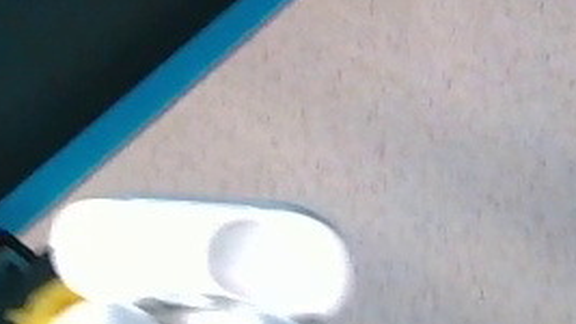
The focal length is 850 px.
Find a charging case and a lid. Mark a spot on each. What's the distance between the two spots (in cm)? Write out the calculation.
Charging case: at (197, 255), depth ≈ 16.2 cm
Lid: at (121, 249), depth ≈ 16.5 cm
Difference in the image plane ≈ 1.5 cm
Depth difference = 16.5 − 16.2 = 0.3 cm
Distance = √(difference in the image plane² + depth difference²) = √(1.5² + 0.3²) = 1.5 cm
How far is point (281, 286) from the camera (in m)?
0.160
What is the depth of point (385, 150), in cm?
64.0
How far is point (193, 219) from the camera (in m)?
0.163
